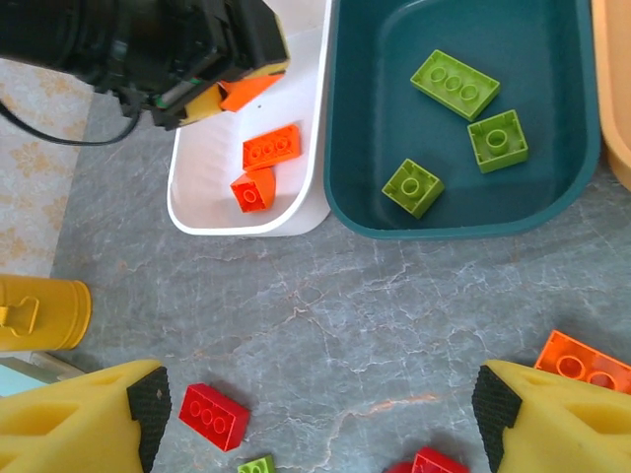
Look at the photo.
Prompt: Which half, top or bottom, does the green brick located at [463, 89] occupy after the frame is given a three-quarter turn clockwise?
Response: top

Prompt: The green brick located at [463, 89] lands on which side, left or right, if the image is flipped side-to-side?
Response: left

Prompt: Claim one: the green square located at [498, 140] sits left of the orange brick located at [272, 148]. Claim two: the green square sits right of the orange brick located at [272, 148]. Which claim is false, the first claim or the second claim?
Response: the first claim

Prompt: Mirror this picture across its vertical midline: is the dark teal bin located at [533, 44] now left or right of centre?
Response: left

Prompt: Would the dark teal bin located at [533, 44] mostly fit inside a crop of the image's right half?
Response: yes

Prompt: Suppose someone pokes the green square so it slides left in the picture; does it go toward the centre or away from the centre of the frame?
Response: toward the centre

